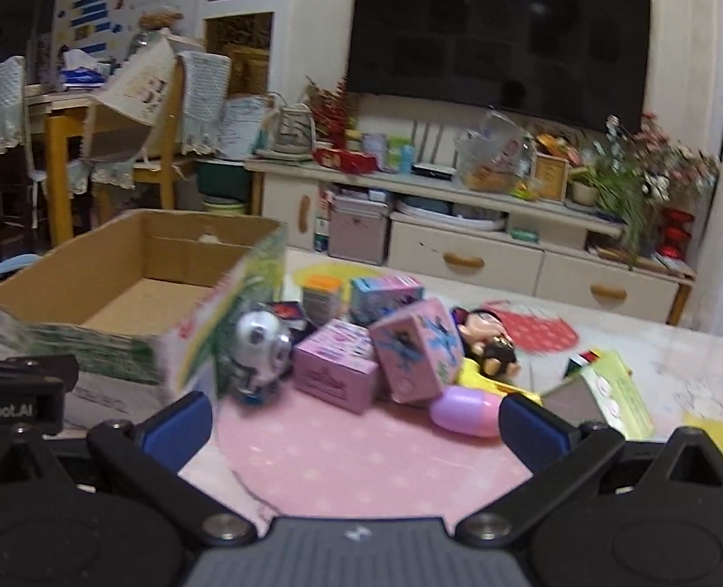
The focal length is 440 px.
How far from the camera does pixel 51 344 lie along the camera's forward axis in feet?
0.84

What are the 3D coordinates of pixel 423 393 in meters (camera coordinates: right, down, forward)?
(0.049, 0.079, 0.344)

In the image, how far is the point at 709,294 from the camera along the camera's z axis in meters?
1.17

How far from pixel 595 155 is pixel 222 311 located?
1.57 metres

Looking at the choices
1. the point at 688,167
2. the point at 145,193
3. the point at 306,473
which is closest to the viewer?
the point at 306,473

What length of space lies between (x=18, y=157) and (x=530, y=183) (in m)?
1.89

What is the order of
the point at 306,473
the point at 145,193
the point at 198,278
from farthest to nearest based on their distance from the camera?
the point at 145,193, the point at 198,278, the point at 306,473

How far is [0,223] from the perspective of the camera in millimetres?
1432

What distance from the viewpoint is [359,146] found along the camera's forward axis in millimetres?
1594

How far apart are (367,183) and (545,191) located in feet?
2.05

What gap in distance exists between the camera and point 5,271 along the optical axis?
47.8cm

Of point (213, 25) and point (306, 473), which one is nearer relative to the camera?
point (306, 473)

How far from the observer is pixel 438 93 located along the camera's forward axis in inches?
60.00

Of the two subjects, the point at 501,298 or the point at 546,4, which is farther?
the point at 546,4

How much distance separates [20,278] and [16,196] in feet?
5.25

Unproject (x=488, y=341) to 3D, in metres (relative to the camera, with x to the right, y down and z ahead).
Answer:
(0.124, 0.047, 0.418)

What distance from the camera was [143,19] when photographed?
62.11 inches

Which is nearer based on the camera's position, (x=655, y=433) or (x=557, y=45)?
(x=655, y=433)

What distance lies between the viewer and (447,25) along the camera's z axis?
4.627ft

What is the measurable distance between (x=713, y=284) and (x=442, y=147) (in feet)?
3.76

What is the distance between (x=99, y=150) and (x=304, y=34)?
0.97 m

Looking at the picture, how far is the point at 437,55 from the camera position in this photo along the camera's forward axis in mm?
1468

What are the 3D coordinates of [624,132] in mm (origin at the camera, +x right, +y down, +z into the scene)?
(959, -588, 1321)
